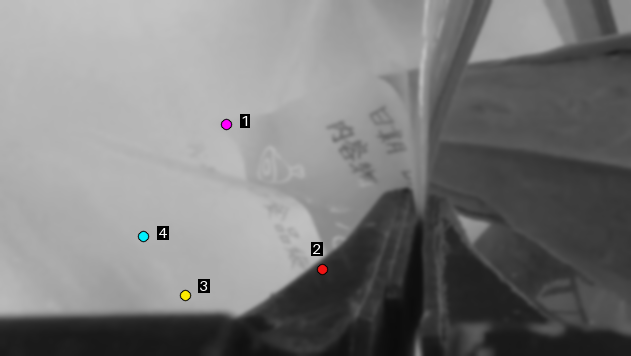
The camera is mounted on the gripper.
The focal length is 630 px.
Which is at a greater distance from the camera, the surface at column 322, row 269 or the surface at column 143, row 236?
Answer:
the surface at column 143, row 236
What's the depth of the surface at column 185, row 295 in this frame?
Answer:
0.397 meters
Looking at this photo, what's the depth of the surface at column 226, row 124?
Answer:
0.416 meters
